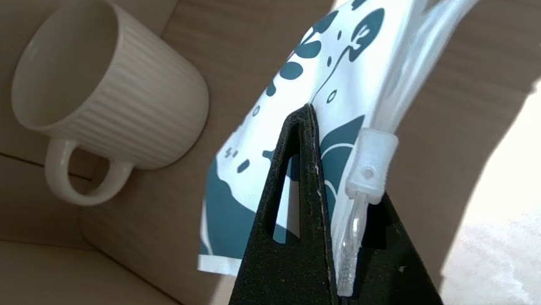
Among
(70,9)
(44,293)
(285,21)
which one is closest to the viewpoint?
(44,293)

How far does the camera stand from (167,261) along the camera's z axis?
0.282 m

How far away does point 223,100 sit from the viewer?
30.4 centimetres

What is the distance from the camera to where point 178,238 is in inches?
11.20

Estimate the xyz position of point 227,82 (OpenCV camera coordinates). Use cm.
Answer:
(-3.2, -5.3, 30.7)

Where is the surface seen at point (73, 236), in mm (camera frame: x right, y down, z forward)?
(-153, 65, 322)

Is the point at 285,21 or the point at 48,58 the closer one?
the point at 48,58

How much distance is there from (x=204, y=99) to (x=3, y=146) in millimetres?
138

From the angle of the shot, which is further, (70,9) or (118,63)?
(70,9)

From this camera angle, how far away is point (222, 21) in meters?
0.330

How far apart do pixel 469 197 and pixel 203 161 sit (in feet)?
0.572

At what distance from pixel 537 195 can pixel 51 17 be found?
0.304 meters

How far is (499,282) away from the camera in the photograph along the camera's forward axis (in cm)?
19.6

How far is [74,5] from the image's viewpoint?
25.9 centimetres

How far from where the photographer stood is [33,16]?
270 mm

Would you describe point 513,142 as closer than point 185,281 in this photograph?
Yes

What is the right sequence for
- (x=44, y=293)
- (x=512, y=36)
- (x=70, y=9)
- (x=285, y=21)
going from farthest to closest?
(x=285, y=21) → (x=70, y=9) → (x=512, y=36) → (x=44, y=293)

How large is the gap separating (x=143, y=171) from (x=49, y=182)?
7.7 cm

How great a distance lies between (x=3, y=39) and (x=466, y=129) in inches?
11.34

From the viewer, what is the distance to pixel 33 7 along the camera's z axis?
0.881ft

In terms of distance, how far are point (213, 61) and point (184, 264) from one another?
15.4cm

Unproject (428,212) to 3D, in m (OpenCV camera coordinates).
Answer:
(0.086, 0.032, 0.219)

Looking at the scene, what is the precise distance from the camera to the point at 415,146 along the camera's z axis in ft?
0.761
